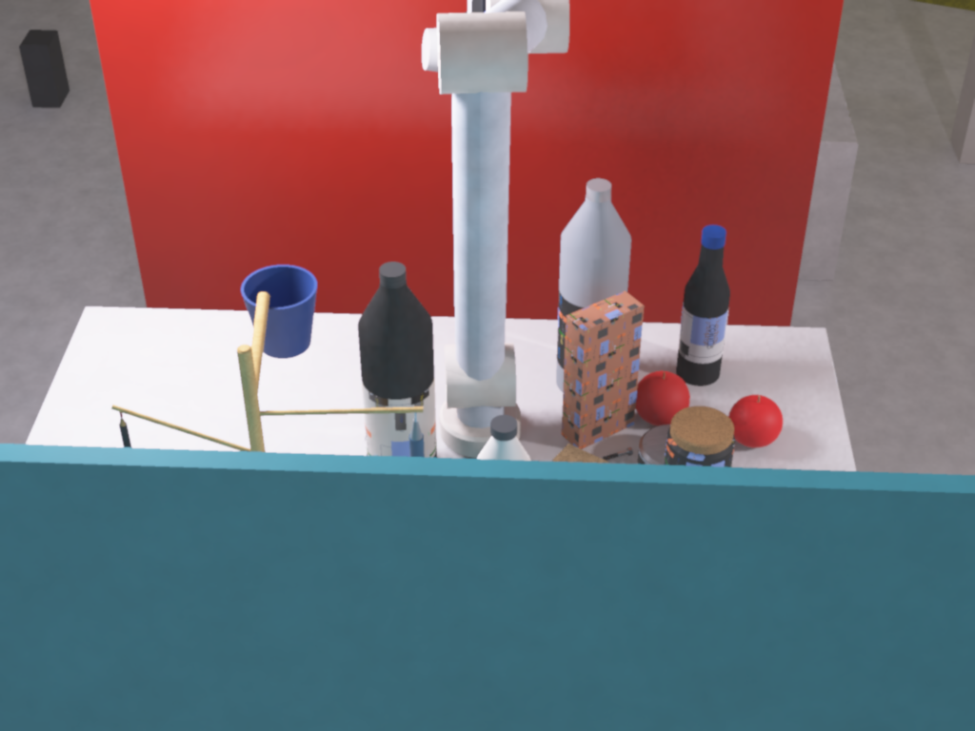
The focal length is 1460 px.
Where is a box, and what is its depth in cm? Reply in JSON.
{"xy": [601, 369], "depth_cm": 180.6}
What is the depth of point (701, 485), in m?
1.105
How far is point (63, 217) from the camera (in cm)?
382.7
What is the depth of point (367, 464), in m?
1.120
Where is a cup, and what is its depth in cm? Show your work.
Position in the image: (286, 321)
Edges: (278, 266), (278, 358)
Span in the image = 358 - 266 = 92 px
Physical span ≈ 10.8 cm
Distance = focal length × physical span / span in the image = 1460 × 10.8 / 92 = 171.4 cm
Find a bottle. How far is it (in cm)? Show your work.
Position in the image: (705, 313)
Edges: (682, 303), (728, 307)
Span in the image = √((728 - 682)² + (307 - 303)²) = 46 px
Physical span ≈ 5.9 cm
Distance = focal length × physical span / span in the image = 1460 × 5.9 / 46 = 187.3 cm
